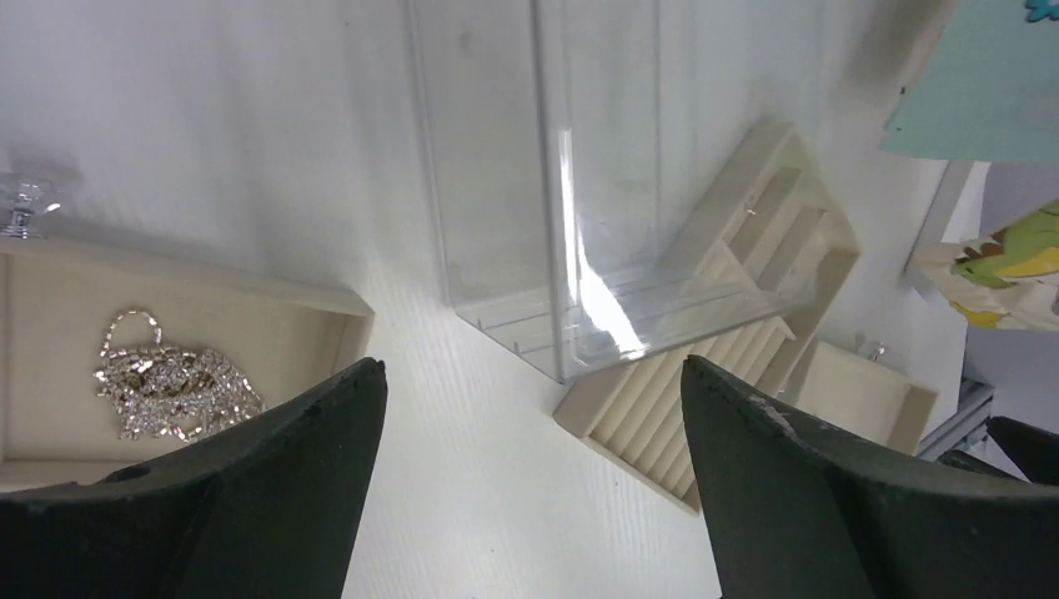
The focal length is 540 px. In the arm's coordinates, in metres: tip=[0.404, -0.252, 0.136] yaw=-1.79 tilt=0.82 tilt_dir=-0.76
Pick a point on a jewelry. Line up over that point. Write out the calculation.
Jewelry: pixel (177, 392)
Going straight down, the gripper lands at: (407, 294)
Gap right in the image ≈ -0.094 m
Gap up in the image ≈ -0.029 m
Image right, in the arm's axes = (cos(yaw), sin(yaw)) = (cos(-1.79), sin(-1.79)) = (-0.217, -0.976)
Image up, in the arm's axes = (-sin(yaw), cos(yaw)) = (0.976, -0.217)
Move = gap right × image right + gap up × image up = -0.094 × (-0.217, -0.976) + (-0.029) × (0.976, -0.217) = (-0.008, 0.098) m
New position = tip + move = (0.404, -0.252) + (-0.008, 0.098) = (0.396, -0.154) m
Length of the move = √((-0.008)² + 0.098²) = 0.098 m
Lined up before the move (within 0.02 m)? 0.098 ≥ 0.02, so no
